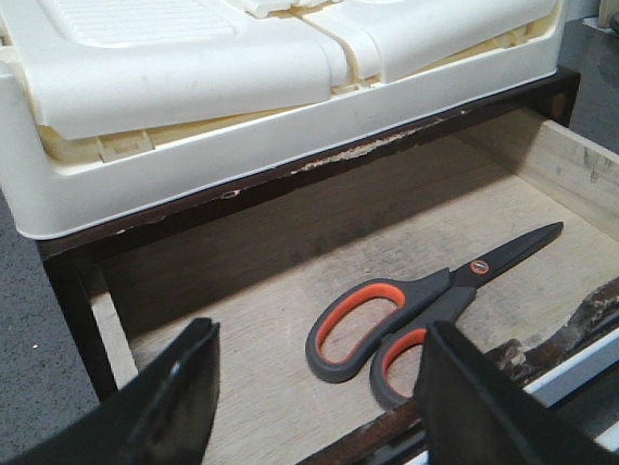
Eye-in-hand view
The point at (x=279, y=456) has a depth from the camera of 0.253 m.
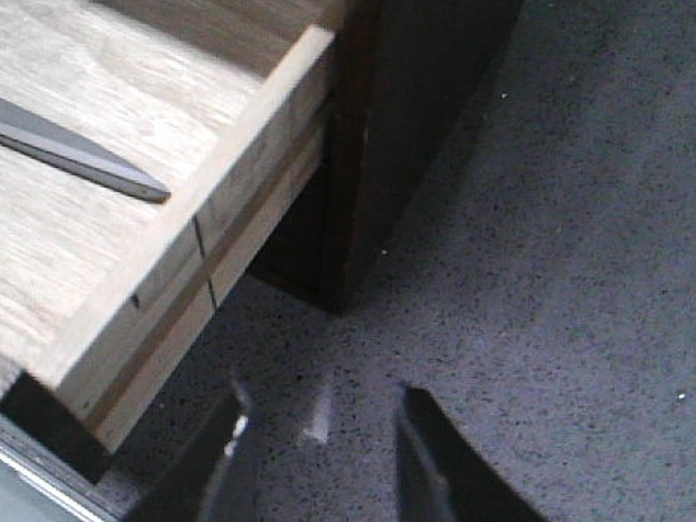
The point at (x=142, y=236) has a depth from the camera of 0.184 m.
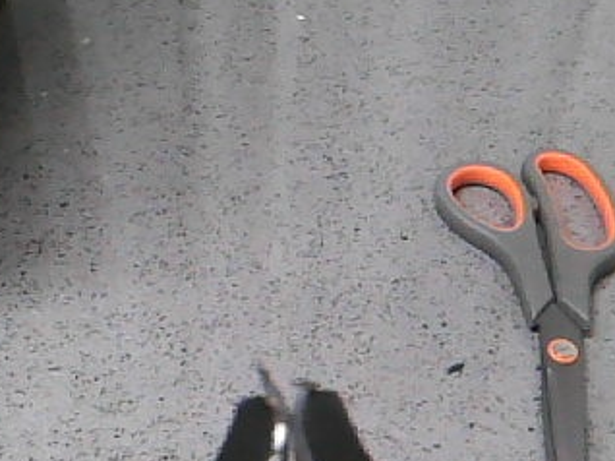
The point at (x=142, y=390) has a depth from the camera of 0.338 m.
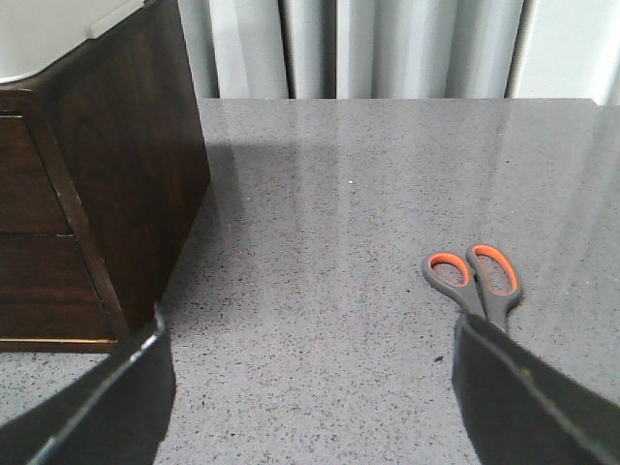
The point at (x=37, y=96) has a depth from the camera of 0.241 m.
